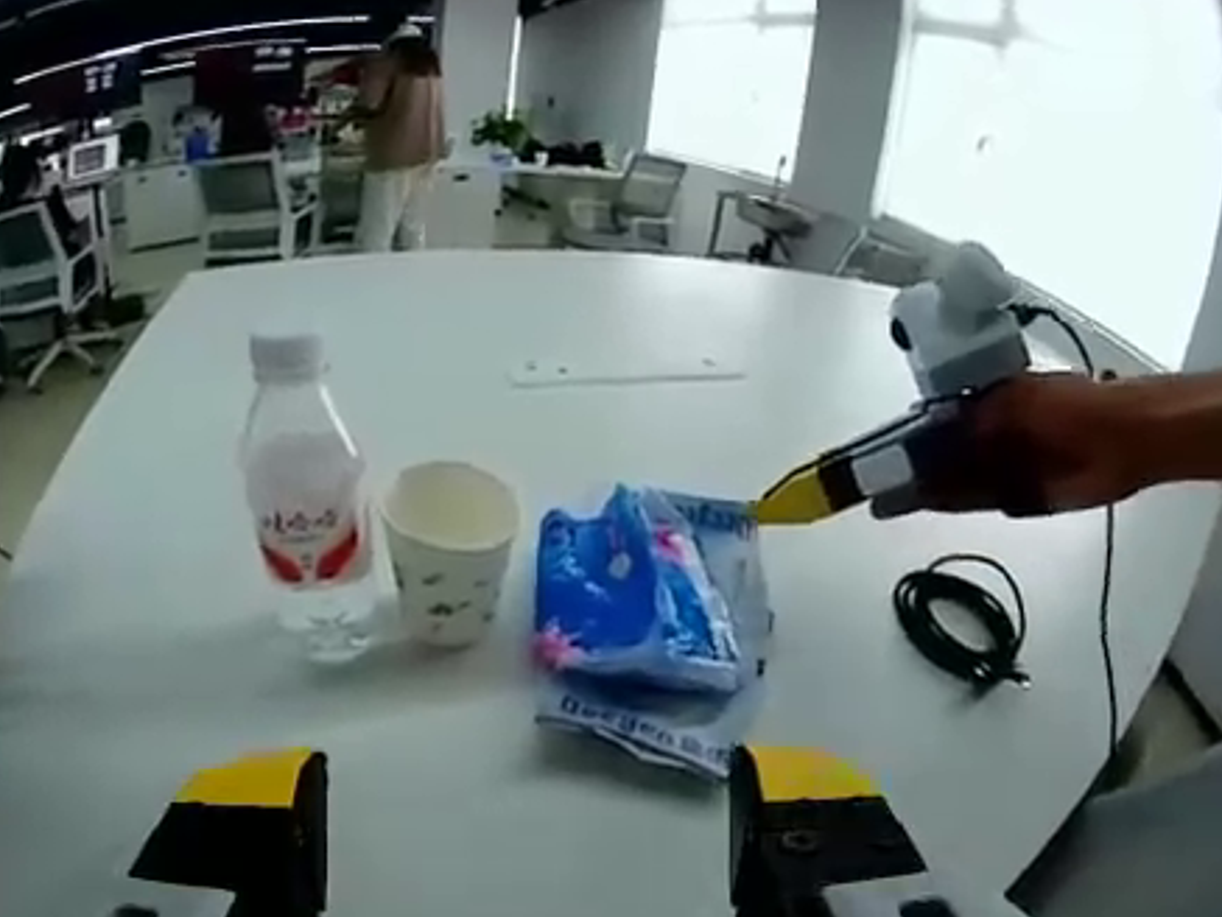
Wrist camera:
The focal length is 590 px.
> Determine whether the white paper cup is narrower than 3 centimetres. Return a boolean.
False
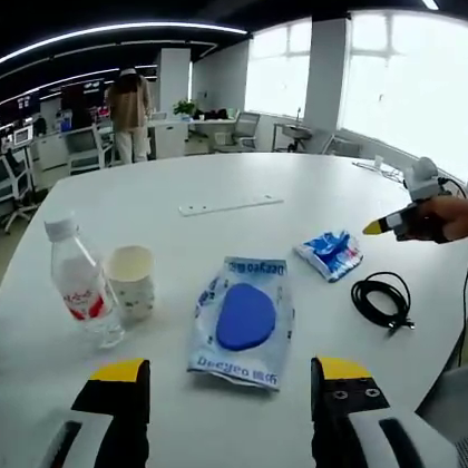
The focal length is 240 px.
> Determine whether the blue-and-white packet @ (257, 366) is narrower than 20 centimetres. Return a boolean.
True
